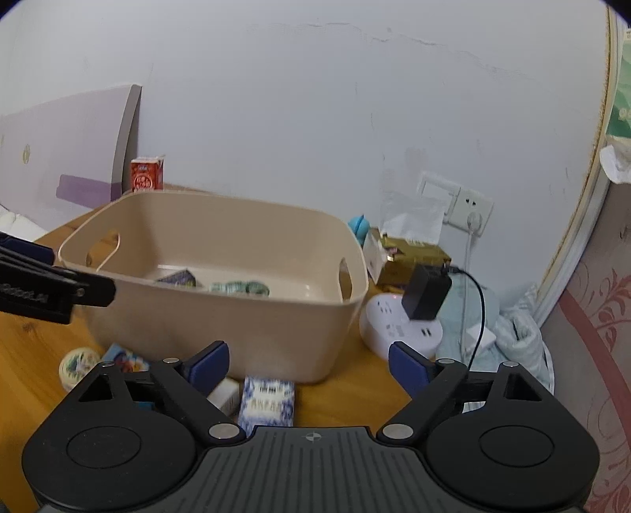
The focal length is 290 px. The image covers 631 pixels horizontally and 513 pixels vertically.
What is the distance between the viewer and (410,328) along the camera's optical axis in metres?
0.36

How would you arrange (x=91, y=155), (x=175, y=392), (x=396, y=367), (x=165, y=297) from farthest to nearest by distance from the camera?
(x=91, y=155)
(x=165, y=297)
(x=396, y=367)
(x=175, y=392)

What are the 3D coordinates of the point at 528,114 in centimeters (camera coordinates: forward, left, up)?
(42.8, -45.4, 34.5)

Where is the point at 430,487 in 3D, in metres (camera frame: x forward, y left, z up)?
(0.039, -0.020, -0.037)

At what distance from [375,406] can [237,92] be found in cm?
68.1

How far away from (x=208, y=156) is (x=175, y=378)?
2.349 feet

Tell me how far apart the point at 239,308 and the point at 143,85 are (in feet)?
2.67

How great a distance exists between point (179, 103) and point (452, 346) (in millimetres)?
846

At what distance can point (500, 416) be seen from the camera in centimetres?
5.6

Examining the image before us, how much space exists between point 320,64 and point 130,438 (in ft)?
2.19

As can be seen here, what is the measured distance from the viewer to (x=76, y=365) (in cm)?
21.0

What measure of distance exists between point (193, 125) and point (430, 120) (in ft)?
1.85

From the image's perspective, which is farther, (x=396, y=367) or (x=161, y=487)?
(x=396, y=367)

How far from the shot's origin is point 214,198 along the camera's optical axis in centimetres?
36.6

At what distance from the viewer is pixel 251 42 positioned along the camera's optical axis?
1.652ft

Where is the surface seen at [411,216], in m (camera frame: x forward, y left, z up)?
(0.498, -0.173, 0.108)

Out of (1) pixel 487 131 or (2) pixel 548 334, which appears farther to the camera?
(2) pixel 548 334

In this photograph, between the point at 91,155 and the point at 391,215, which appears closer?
the point at 391,215

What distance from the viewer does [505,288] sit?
0.63 m

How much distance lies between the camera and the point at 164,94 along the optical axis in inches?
23.89

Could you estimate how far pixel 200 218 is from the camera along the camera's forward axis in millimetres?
376

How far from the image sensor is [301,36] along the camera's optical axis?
47.8 cm

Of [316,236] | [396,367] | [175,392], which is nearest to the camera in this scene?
[175,392]
